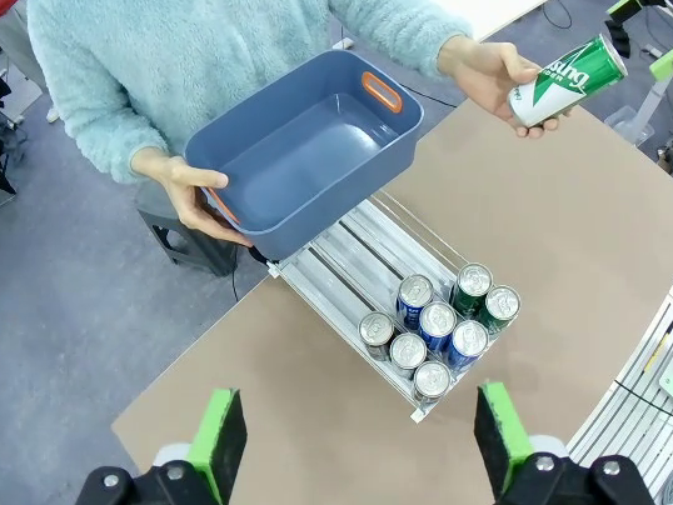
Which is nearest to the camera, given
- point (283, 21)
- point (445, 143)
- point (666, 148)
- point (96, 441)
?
point (283, 21)

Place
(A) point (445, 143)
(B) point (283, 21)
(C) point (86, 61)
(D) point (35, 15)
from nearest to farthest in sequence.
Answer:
1. (D) point (35, 15)
2. (C) point (86, 61)
3. (B) point (283, 21)
4. (A) point (445, 143)

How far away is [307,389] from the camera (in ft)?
2.408

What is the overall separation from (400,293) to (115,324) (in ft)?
5.186

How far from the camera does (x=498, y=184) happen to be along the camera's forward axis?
0.842m

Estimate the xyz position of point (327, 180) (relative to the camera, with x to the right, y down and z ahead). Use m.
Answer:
(-0.013, -0.100, 0.620)

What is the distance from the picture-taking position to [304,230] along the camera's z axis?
55.3 cm

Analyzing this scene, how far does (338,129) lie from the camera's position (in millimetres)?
654

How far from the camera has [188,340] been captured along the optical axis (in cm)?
173.3

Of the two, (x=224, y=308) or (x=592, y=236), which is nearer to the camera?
(x=592, y=236)

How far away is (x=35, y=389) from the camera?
168.6 cm

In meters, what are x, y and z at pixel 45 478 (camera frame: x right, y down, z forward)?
(-1.294, 0.981, 1.511)

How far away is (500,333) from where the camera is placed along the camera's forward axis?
72.4 cm

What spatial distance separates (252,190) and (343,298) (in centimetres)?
26.8

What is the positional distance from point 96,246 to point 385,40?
1.844m

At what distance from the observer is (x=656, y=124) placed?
6.387ft

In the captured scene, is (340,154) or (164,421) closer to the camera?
(340,154)

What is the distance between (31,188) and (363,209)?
2269mm

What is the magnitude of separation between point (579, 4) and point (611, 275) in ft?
8.528

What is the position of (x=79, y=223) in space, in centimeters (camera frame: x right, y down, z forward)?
(-130.6, -14.9, 203.2)

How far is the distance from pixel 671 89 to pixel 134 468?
3375 mm

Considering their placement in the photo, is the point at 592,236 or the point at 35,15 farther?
the point at 592,236

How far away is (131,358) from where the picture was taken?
172.0cm
